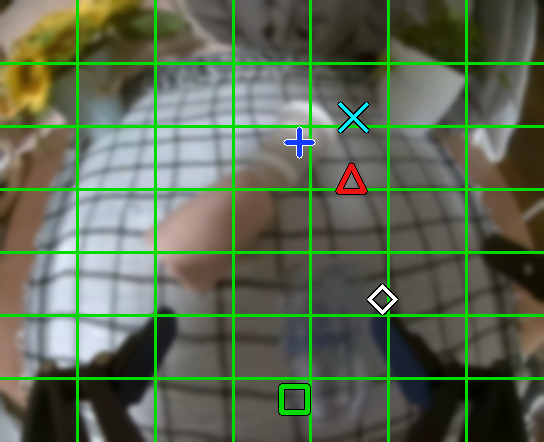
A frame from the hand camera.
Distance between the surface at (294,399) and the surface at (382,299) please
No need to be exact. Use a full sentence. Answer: The surface at (294,399) and the surface at (382,299) are 5 in apart.
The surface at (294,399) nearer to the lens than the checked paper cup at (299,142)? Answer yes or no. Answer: yes
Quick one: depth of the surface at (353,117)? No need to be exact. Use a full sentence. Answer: The camera is separated from the surface at (353,117) by 14 in.
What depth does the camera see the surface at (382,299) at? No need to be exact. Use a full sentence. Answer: Measured from the camera, the surface at (382,299) is 8 in away.
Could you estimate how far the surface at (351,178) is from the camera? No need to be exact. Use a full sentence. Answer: The camera depth at the surface at (351,178) is 11 in.
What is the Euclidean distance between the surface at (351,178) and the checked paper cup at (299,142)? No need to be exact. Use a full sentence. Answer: The direct distance between the surface at (351,178) and the checked paper cup at (299,142) works out to 4 in.
